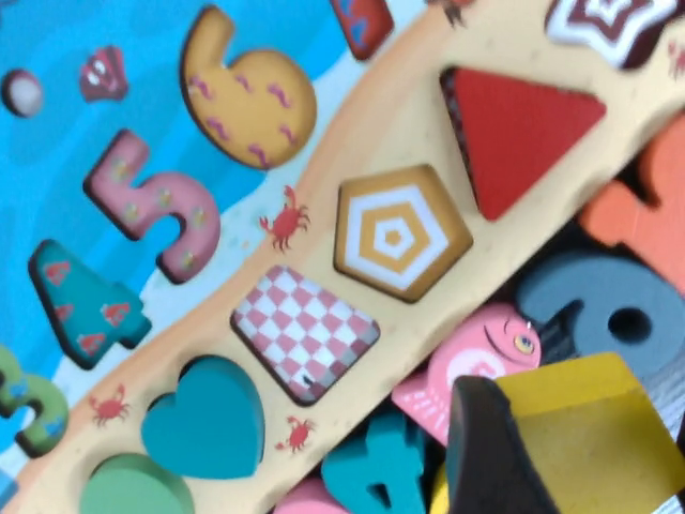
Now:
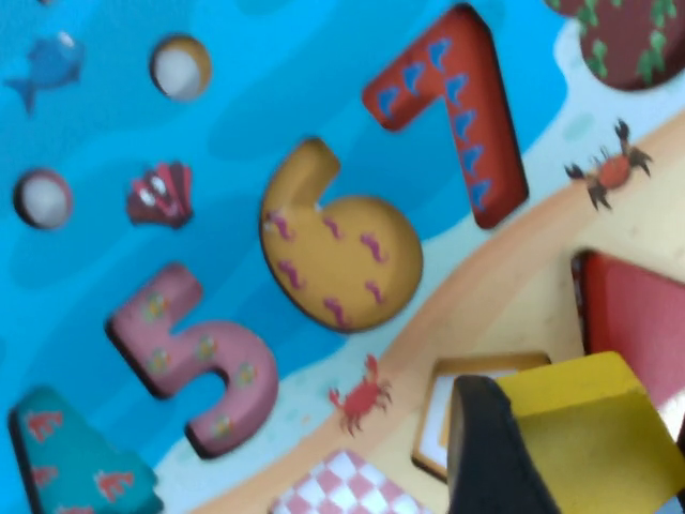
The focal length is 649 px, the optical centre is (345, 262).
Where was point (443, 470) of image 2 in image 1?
[364, 275]
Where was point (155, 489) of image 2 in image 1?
[143, 312]
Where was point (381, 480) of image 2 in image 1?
[318, 290]
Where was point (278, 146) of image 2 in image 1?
[184, 18]
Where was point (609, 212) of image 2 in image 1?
[465, 29]
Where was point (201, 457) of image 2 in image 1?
[173, 283]
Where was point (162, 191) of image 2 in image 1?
[103, 71]
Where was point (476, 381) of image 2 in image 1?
on the gripper
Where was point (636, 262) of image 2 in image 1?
[494, 70]
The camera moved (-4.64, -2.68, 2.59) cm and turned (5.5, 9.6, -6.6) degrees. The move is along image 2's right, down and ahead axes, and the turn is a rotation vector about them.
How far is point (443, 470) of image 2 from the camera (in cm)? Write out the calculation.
In image 1: (364, 275)
Lens distortion: small
With the camera's turn undone = (364, 275) rotated by (-5.5, -9.6, 6.6) degrees = (249, 334)
Disparity in x = 249 - 443 = -194 px
Pixels from centre = 249 - 345 = -96 px
Depth = (focal length × move right - pixels from centre × move ahead) / disparity = (649 × (-4.64) - (-96) × 2.59) / (-194) = (-3011.36 - (-248.64)) / (-194) = -2762.72 / (-194) = 14.2 cm
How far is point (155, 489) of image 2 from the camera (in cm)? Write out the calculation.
In image 1: (143, 312)
Lens distortion: small
With the camera's turn undone = (143, 312) rotated by (-5.5, -9.6, 6.6) degrees = (4, 349)
Disparity in x = 4 - 155 = -151 px
Pixels from centre = 4 - 345 = -341 px
Depth = (focal length × move right - pixels from centre × move ahead) / disparity = (649 × (-4.64) - (-341) × 2.59) / (-151) = (-3011.36 - (-883.19)) / (-151) = -2128.17 / (-151) = 14.1 cm
